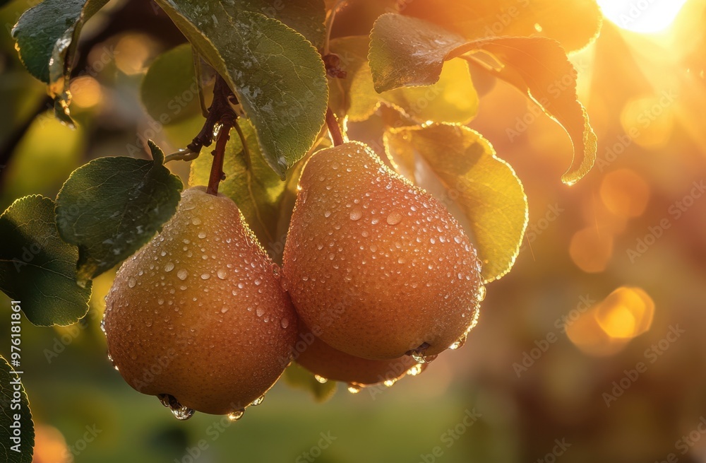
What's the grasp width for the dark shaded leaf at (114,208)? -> 41 millimeters
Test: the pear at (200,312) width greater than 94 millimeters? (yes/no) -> No
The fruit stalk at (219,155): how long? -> 32 millimeters
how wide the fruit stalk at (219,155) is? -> 5 millimeters
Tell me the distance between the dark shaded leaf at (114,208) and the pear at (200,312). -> 49 millimeters
